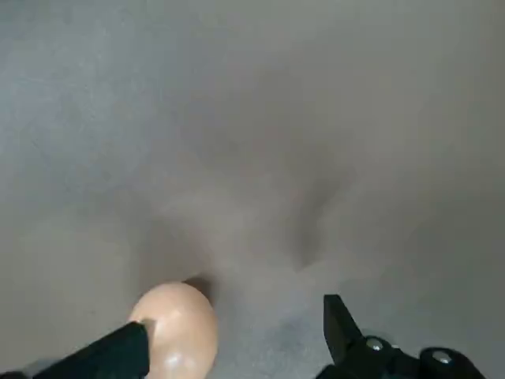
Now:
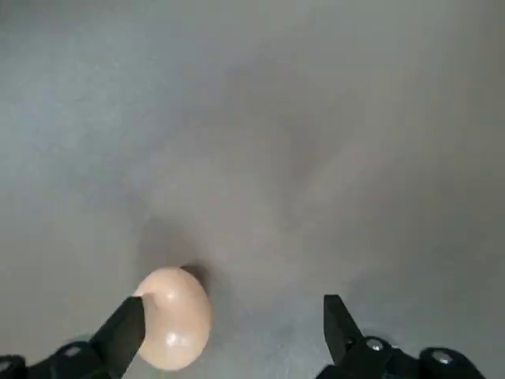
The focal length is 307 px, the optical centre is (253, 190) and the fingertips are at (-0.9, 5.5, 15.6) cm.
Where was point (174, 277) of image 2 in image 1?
[177, 295]
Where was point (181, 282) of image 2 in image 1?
[187, 298]
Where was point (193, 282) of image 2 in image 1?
[198, 298]
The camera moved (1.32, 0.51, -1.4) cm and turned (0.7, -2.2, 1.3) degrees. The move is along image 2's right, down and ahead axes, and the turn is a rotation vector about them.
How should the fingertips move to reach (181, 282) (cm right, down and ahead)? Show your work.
Match in image 1: (187, 298)
Lens distortion: small
Without the rotation = (187, 298) rotated by (-0.7, 2.2, -1.3) degrees = (201, 303)
Parallax in y = 303 - 282 = 21 px
Pixels from centre = 303 - 190 = 113 px
Depth = (focal length * move down - pixels from centre * move ahead) / parallax = (307 * 0.51 - 113 * (-1.4)) / 21 = (156.57 - (-158.2)) / 21 = 314.77 / 21 = 15.0 cm
Right of the camera = (x - centre x) * depth / focal length = (181 - 253) * 15.0 / 307 = -3.5 cm
Down from the camera = (y - centre y) * depth / focal length = (282 - 190) * 15.0 / 307 = 4.5 cm
From the fingertips = (right, down, depth) - fingertips = (-3.5, 4.5, 15.0) - (-0.9, 5.5, 15.6) = (-2.6, -1.0, -0.6) cm
Between the fingers? maybe
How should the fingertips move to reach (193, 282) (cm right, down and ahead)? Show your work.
Match in image 1: (198, 298)
Lens distortion: small
Without the rotation = (198, 298) rotated by (-0.7, 2.2, -1.3) degrees = (212, 303)
Parallax in y = 303 - 282 = 21 px
Pixels from centre = 303 - 190 = 113 px
Depth = (focal length * move down - pixels from centre * move ahead) / parallax = (307 * 0.51 - 113 * (-1.4)) / 21 = (156.57 - (-158.2)) / 21 = 314.77 / 21 = 15.0 cm
Right of the camera = (x - centre x) * depth / focal length = (193 - 253) * 15.0 / 307 = -2.9 cm
Down from the camera = (y - centre y) * depth / focal length = (282 - 190) * 15.0 / 307 = 4.5 cm
From the fingertips = (right, down, depth) - fingertips = (-2.9, 4.5, 15.0) - (-0.9, 5.5, 15.6) = (-2.0, -1.0, -0.6) cm
Between the fingers? maybe
